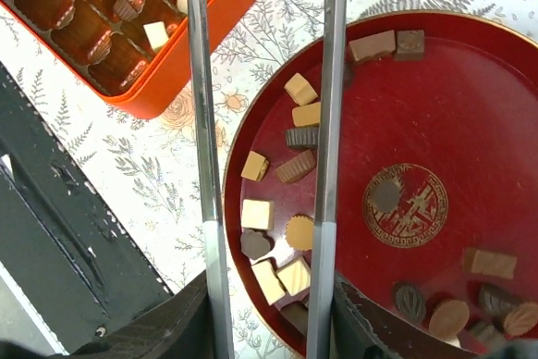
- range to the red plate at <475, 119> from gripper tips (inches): 10.4
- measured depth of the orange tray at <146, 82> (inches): 12.1
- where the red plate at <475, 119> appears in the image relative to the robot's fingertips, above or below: above
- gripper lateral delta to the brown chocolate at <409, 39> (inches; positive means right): 4.3
